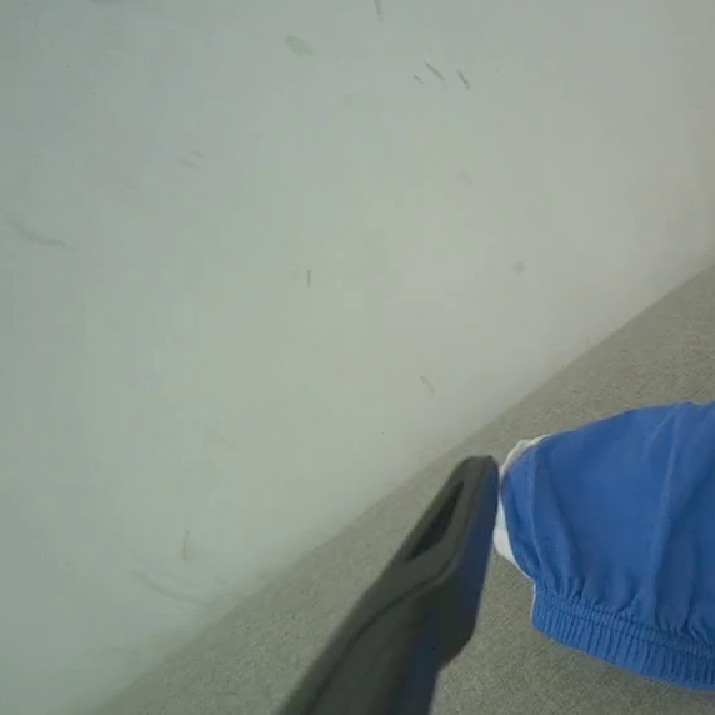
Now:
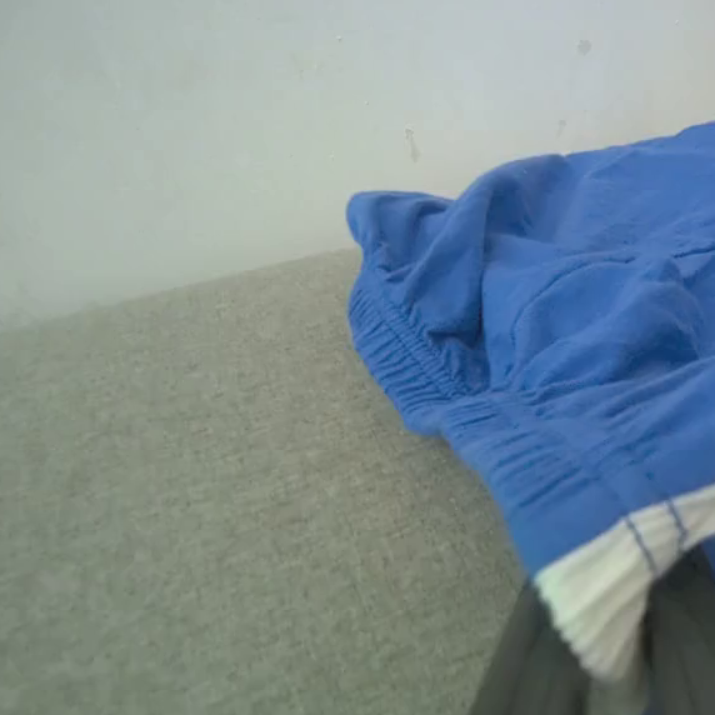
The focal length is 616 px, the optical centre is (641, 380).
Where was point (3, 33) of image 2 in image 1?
[165, 431]
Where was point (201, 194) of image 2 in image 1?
[309, 475]
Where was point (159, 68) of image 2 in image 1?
[260, 411]
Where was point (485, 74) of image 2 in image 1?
[466, 320]
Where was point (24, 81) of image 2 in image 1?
[185, 453]
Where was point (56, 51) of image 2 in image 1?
[198, 429]
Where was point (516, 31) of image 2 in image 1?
[476, 284]
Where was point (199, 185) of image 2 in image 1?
[306, 470]
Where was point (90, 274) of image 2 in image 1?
[255, 554]
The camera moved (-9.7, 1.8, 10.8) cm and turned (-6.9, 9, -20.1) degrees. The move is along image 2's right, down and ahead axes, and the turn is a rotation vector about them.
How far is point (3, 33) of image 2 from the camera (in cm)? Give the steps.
In image 1: (165, 431)
Lens distortion: too large to triangulate
Estimated depth ≈ 26.4 cm
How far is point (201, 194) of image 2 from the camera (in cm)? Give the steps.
In image 1: (309, 475)
Lens distortion: too large to triangulate
Estimated depth ≈ 35.5 cm
